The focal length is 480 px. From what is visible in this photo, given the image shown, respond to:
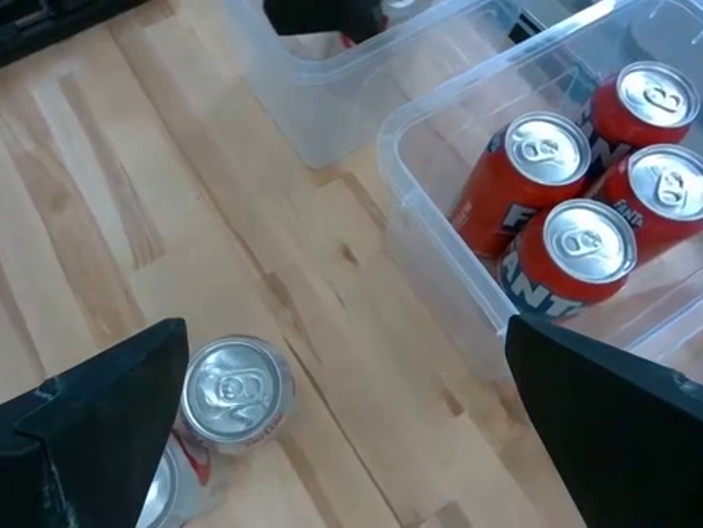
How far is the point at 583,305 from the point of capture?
29.8cm

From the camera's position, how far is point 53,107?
0.443 meters

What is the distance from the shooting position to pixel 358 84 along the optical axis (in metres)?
0.341

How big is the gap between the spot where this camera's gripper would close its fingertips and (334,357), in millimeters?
276

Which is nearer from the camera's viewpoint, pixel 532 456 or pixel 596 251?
pixel 596 251

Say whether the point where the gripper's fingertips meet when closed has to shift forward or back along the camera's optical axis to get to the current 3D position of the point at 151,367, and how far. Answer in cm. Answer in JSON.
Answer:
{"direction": "back", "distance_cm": 2.6}

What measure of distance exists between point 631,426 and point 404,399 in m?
0.303

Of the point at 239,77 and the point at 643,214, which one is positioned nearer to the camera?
the point at 643,214

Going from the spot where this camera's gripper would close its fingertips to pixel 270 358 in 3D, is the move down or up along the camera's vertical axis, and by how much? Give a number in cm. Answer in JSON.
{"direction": "down", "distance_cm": 3.3}

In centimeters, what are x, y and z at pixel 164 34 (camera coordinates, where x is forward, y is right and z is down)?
(48.2, -19.6, -24.1)

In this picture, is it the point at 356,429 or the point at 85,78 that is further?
the point at 85,78

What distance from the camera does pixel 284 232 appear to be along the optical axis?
1.358 ft

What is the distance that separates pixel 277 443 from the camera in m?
0.354

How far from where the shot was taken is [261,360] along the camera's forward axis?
0.257m

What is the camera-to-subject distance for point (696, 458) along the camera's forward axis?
68 mm

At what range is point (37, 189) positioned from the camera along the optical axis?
41.2 cm

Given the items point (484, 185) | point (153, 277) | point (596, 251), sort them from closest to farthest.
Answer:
point (596, 251) < point (484, 185) < point (153, 277)

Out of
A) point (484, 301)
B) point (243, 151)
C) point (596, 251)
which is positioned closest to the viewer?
point (484, 301)

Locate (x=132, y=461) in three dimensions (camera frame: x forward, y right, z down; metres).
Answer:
(0.078, -0.037, 0.034)

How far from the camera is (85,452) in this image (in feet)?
0.211

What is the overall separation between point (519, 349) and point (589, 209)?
220 mm

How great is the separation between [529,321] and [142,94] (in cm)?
46.1

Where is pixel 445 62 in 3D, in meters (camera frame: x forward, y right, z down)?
(0.489, 0.095, -0.204)

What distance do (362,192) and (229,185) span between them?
0.121 meters

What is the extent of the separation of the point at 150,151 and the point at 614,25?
385mm

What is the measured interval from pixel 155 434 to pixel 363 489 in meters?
0.295

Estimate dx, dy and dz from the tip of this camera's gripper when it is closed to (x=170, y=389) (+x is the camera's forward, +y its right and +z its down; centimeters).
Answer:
(-1.7, -3.8, 0.7)
